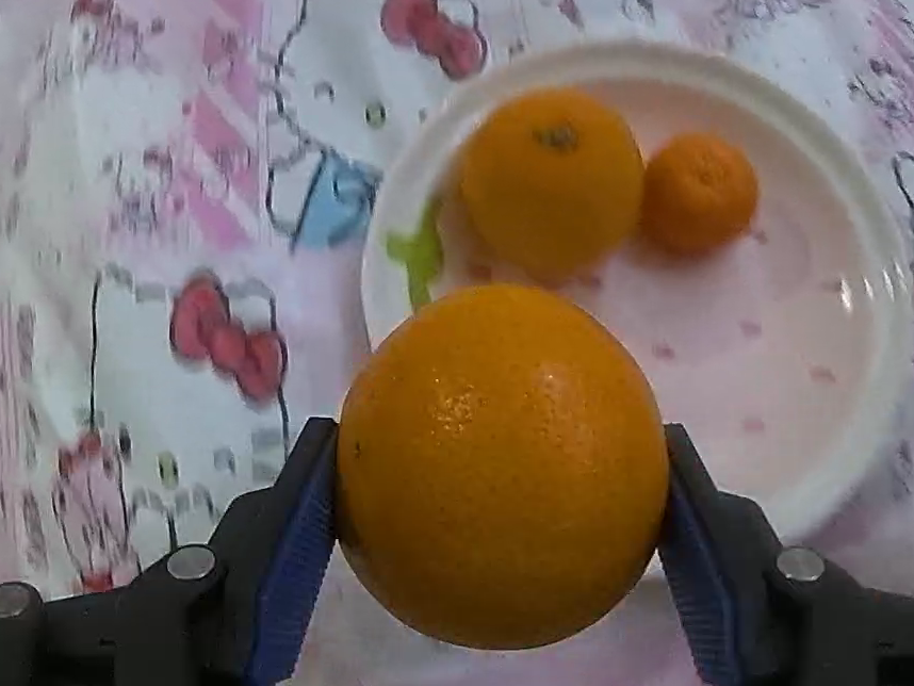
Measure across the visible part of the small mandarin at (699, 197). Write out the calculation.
Actual size ~ 4.7 cm
Edge pixels: (693, 260), (707, 133)
Size in the image = sqrt((707 - 693)**2 + (260 - 133)**2) = 128 px
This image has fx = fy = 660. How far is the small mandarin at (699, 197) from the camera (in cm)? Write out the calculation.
Depth = focal length * actual size / size in the image = 660 * 4.7 / 128 = 24.2 cm
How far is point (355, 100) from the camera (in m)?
0.256
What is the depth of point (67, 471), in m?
0.184
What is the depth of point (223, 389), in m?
0.196
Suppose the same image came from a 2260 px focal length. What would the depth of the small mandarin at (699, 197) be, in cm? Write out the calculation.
Depth = focal length * actual size / size in the image = 2260 * 4.7 / 128 = 83.0 cm
